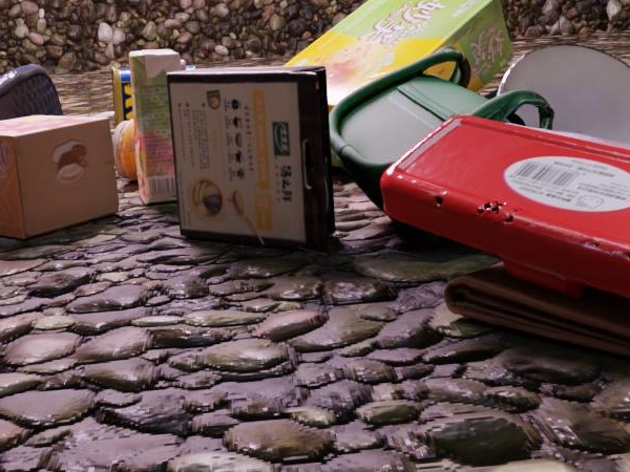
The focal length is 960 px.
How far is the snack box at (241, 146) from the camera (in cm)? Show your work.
Edges: (252, 69), (254, 243)
Physical size ≈ 11.4 cm
Size in pixels = √((254 − 252)² + (243 − 69)²) = 174 px
Depth = focal length × physical size ÷ size in pixels = 960 × 11.4 ÷ 174 = 62.9 cm
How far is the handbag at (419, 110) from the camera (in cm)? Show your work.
Edges: (355, 182), (541, 95)
Physical size ≈ 13.4 cm
Size in pixels = √((541 − 355)² + (182 − 95)²) = 205 px
Depth = focal length × physical size ÷ size in pixels = 960 × 13.4 ÷ 205 = 62.8 cm
